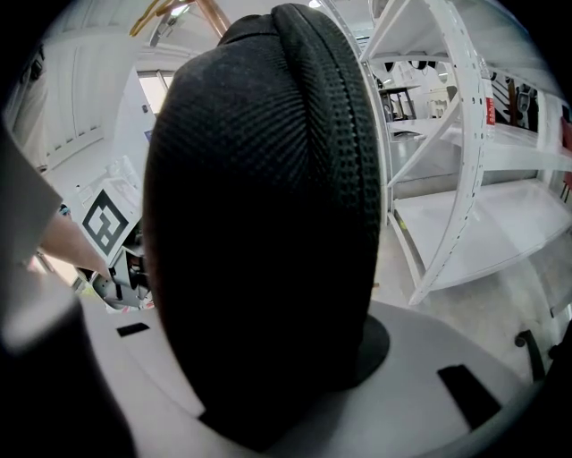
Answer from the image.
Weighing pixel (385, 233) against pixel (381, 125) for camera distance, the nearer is pixel (381, 125).
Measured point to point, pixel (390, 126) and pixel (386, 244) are 64.5 centimeters apart.
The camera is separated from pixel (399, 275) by 52.1 centimeters.
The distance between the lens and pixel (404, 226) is 63.9 centimeters.
